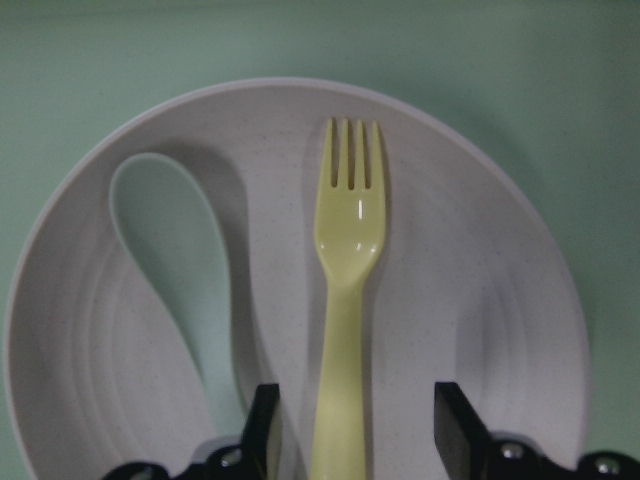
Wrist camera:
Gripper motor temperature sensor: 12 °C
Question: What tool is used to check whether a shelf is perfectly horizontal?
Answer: A spirit level

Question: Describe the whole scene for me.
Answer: A pale, round plate sits on a green surface, with a yellow fork and a pale grey-green spoon lying on it. Two black gripper fingers reach in from the bottom of the view.

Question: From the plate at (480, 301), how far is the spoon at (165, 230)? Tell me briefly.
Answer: Roughly 117 mm in a straight line.

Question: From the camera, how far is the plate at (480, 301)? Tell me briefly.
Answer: That's 167 mm.

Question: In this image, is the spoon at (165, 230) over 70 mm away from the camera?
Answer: Yes.

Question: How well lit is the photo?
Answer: Rather dim

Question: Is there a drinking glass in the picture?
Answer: No, there isn't one

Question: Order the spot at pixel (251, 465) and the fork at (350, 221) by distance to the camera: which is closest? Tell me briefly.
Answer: The spot at pixel (251, 465) is closest.

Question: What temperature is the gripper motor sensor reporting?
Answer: The gripper motor sensor reports 12 °C.

